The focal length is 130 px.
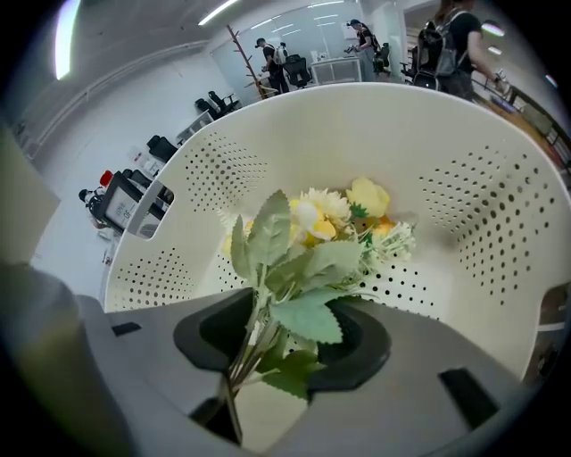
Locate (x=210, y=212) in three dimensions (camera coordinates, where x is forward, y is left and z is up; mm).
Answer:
(200, 117, 20)

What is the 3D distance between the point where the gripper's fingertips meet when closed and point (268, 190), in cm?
12.8

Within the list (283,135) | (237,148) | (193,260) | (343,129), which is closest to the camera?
(343,129)

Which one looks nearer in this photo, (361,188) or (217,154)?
(361,188)

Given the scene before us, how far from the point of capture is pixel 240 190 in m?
0.21

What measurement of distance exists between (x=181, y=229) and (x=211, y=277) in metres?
0.09

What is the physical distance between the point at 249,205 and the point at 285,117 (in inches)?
6.03

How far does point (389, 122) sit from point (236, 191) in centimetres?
20.8

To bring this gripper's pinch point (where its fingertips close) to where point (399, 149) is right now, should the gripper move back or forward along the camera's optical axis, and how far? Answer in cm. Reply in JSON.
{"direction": "back", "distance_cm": 3.4}

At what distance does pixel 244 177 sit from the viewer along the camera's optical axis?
182 millimetres

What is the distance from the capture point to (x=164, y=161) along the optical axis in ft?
7.47

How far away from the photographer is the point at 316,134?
0.310 ft

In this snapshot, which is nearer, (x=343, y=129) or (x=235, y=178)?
(x=343, y=129)

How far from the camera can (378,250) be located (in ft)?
0.42

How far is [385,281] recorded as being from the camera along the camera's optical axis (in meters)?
0.12

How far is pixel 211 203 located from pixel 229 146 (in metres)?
0.09

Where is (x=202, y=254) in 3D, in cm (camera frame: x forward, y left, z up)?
(20.2, 13.3, -4.8)

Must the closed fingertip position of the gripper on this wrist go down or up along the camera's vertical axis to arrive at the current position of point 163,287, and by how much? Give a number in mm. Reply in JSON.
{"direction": "down", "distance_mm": 39}

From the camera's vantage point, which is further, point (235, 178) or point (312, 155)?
point (235, 178)

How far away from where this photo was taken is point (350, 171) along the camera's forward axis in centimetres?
11.2

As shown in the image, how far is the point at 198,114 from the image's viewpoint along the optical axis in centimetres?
279.6

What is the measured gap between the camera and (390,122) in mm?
61

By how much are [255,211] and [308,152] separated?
0.14m

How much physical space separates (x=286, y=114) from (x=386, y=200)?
0.12 meters

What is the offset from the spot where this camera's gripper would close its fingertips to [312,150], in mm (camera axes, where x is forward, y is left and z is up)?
(2, -33, 119)

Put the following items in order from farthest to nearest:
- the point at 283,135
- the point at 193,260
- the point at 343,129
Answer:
1. the point at 193,260
2. the point at 283,135
3. the point at 343,129

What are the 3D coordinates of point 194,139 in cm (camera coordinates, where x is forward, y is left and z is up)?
(14.5, 12.1, 11.7)
